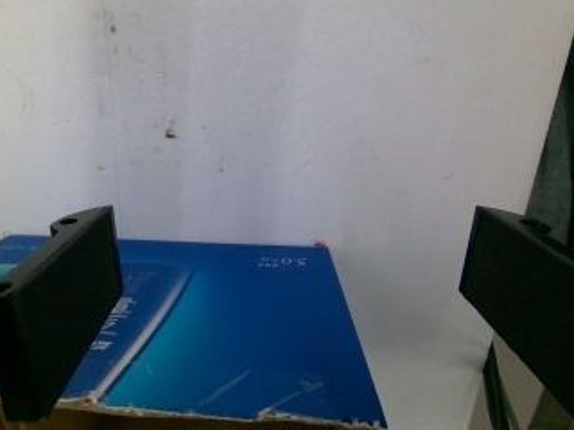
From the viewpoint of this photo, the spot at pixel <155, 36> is 24.8 cm away.
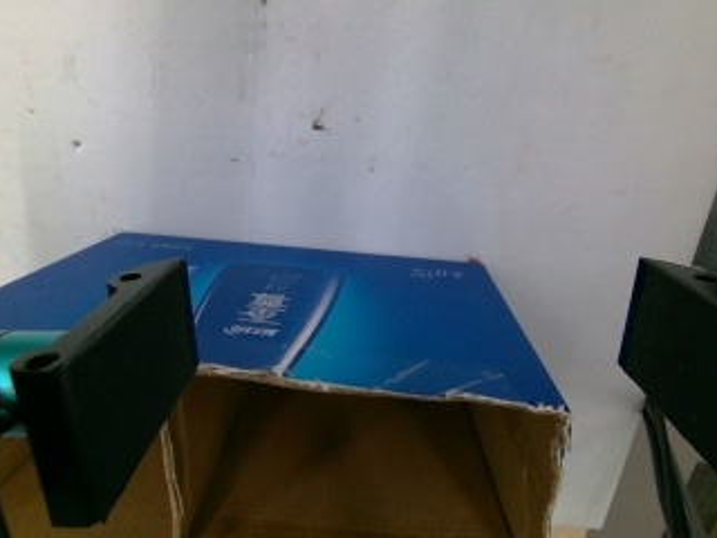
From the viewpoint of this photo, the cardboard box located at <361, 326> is 21.9 cm away.
